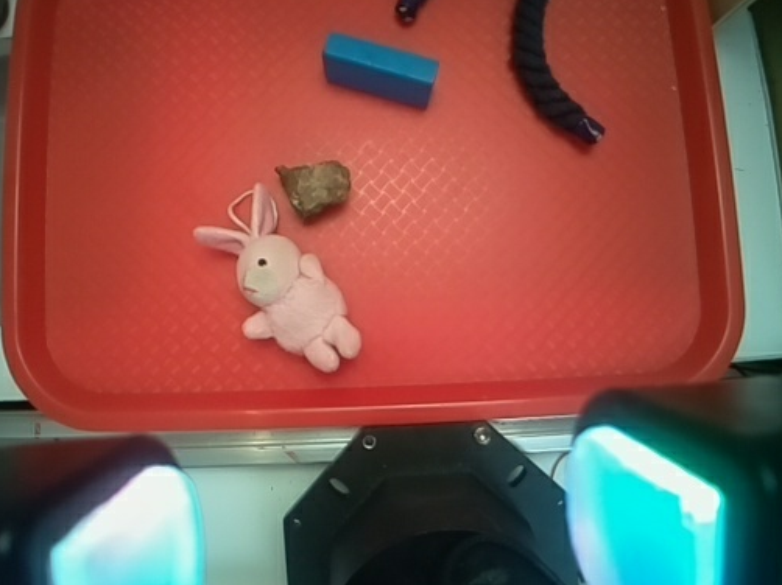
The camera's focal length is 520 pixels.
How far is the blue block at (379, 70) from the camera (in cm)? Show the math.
Real size ≈ 5.9 cm
Edge pixels: (324, 54), (433, 86)
Apparent size = √((433 - 324)² + (86 - 54)²) = 114 px
Depth = focal length · real size / apparent size = 520 · 5.9 / 114 = 26.9 cm
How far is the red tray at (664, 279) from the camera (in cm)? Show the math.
Real size ≈ 40.0 cm
Edge pixels: (6, 172), (728, 153)
Apparent size = √((728 - 6)² + (172 - 153)²) = 722 px
Depth = focal length · real size / apparent size = 520 · 40.0 / 722 = 28.8 cm
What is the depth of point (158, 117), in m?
0.284
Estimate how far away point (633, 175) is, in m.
0.289
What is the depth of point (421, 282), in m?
0.282
